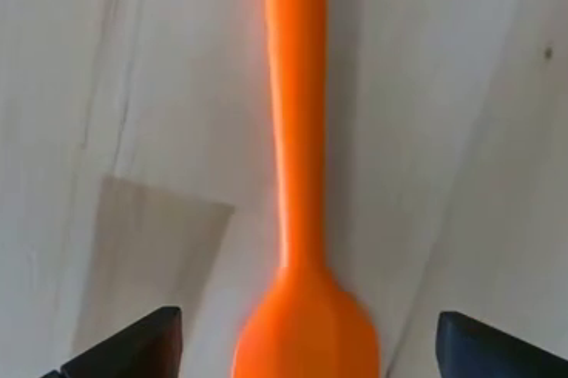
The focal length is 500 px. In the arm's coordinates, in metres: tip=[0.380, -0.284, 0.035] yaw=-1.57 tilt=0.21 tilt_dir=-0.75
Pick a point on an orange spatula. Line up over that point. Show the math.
Orange spatula: at (301, 375)
Going straight down, the gripper lands at: (294, 319)
Error right in the image ≈ 0.002 m
Error up in the image ≈ -0.015 m
Image right, in the arm's axes = (cos(yaw), sin(yaw)) = (cos(-1.57), sin(-1.57)) = (0.001, -1.000)
Image up, in the arm's axes = (-sin(yaw), cos(yaw)) = (1.000, 0.001)
Move = error right × image right + error up × image up = 0.002 × (0.001, -1.000) + (-0.015) × (1.000, 0.001) = (-0.015, -0.002) m
Goal = tip + move = (0.380, -0.284) + (-0.015, -0.002) = (0.365, -0.286) m
Length of the move = √((-0.015)² + (-0.002)²) = 0.015 m
Lined up before the move (within 0.02 m)? 0.015 < 0.02, so yes
